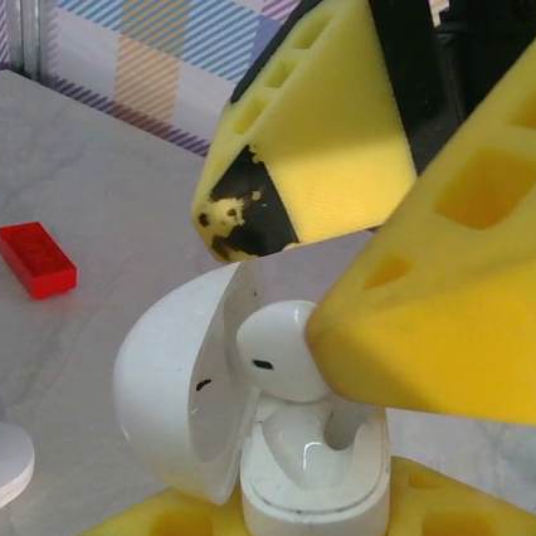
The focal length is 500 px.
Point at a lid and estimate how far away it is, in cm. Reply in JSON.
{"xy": [186, 395], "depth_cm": 5.7}
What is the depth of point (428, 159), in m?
0.12
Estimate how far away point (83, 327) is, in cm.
35.3
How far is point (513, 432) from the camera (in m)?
0.42
